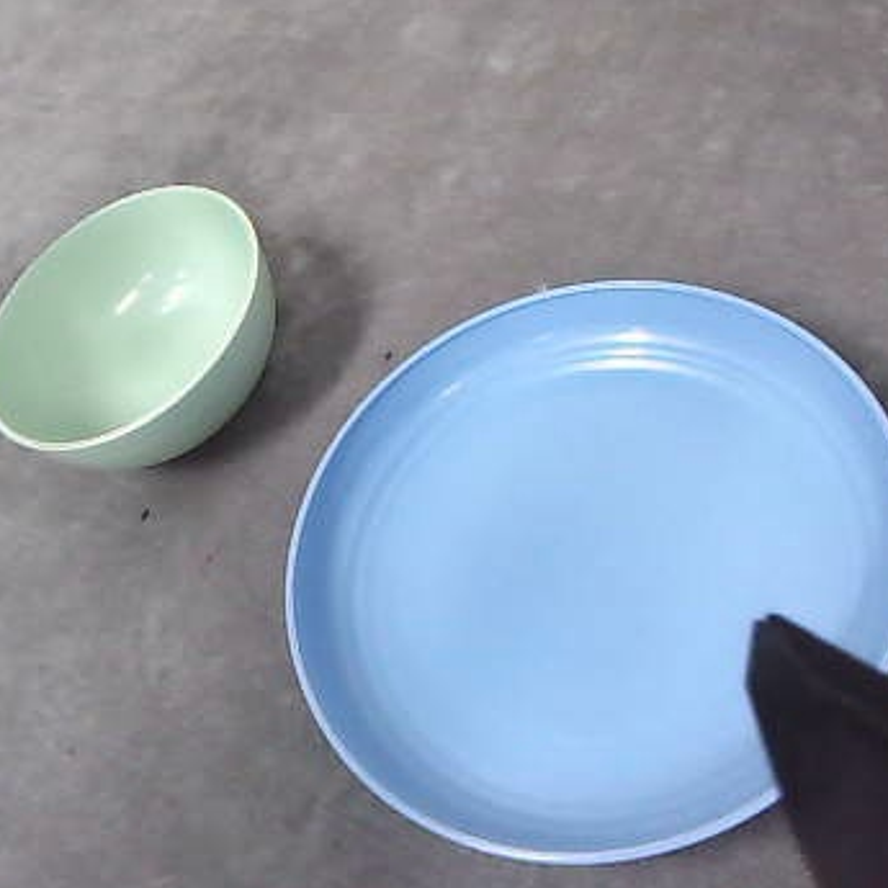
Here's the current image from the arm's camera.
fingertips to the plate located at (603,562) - 27.5 cm
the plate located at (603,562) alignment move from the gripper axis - Right by 9.0 cm; down by 12.2 cm
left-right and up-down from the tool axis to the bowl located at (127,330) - Left by 9.5 cm; down by 10.6 cm
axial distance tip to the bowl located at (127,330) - 41.8 cm
